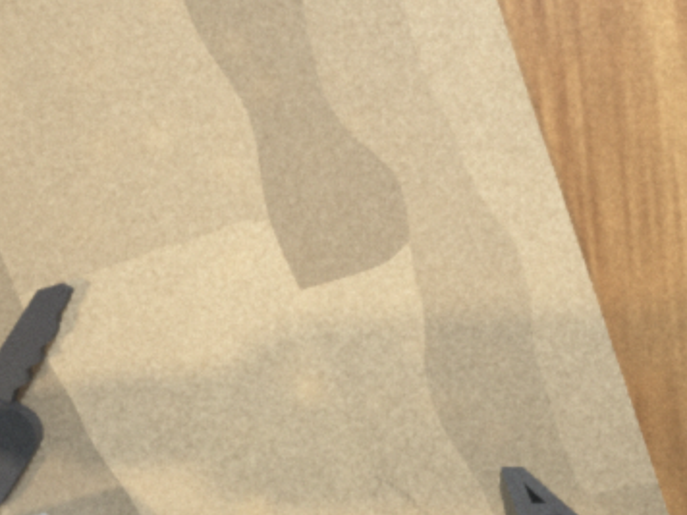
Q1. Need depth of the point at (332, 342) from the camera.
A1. About 0.144 meters.

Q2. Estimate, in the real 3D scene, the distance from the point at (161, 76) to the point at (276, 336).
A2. About 0.056 meters.

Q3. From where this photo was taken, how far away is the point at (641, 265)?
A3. About 0.147 meters.

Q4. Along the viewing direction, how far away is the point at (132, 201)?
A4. About 0.140 meters.

